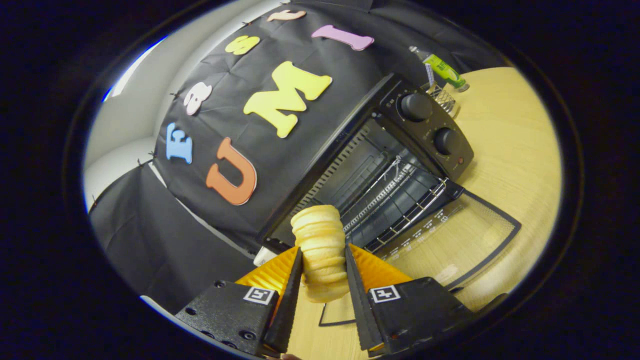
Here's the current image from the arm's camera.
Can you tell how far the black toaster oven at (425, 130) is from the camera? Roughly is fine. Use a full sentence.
Looking through the camera, the black toaster oven at (425, 130) is about 14 centimeters away.
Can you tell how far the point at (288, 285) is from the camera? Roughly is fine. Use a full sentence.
Looking through the camera, the point at (288, 285) is about 7 centimeters away.
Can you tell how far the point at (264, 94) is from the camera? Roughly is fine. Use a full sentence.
Looking through the camera, the point at (264, 94) is about 56 centimeters away.
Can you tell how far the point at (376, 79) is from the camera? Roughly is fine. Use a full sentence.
Looking through the camera, the point at (376, 79) is about 48 centimeters away.
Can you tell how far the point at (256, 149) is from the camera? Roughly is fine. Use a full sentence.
Looking through the camera, the point at (256, 149) is about 60 centimeters away.
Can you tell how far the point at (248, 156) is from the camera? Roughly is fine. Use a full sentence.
Looking through the camera, the point at (248, 156) is about 61 centimeters away.
